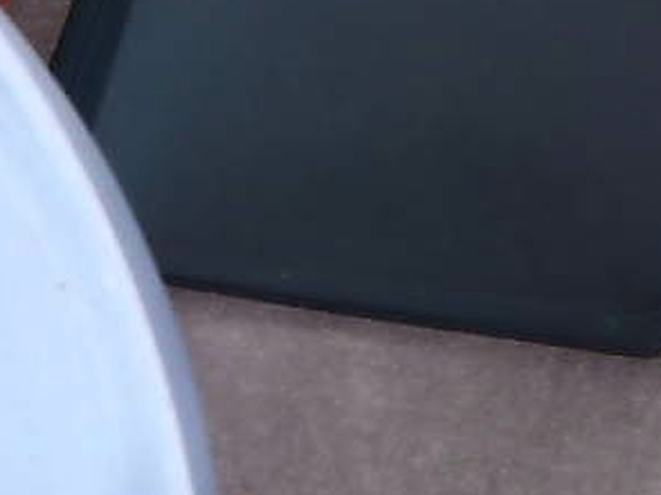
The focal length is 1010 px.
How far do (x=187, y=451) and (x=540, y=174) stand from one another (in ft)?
0.882

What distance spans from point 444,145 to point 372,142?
0.026 m

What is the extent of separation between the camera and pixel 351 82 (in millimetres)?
396

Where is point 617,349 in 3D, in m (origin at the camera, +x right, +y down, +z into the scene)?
(0.089, 0.033, 0.330)

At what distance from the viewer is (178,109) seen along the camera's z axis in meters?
0.410

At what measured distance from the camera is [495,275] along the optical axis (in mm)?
349

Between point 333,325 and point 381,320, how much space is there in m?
0.017

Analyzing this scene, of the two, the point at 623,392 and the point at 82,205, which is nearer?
the point at 82,205

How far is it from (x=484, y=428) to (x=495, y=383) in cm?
1.6

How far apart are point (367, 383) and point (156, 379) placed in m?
0.237

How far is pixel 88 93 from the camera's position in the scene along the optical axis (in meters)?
0.422

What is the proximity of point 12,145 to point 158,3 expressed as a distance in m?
0.301

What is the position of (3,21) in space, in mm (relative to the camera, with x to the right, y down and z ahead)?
(-39, -27, 119)

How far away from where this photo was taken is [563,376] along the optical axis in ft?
1.092

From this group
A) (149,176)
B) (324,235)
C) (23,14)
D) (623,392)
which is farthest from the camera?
(23,14)

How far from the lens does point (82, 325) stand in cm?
15.0

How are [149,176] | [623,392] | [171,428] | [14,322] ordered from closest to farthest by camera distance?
[171,428], [14,322], [623,392], [149,176]

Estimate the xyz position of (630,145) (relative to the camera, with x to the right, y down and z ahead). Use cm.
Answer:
(9.9, -3.3, 36.0)

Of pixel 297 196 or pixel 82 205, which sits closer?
pixel 82 205

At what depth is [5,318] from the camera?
0.516 ft

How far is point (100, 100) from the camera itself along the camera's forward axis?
16.56 inches

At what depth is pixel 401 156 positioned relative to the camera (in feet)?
1.238

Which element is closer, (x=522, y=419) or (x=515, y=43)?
(x=522, y=419)
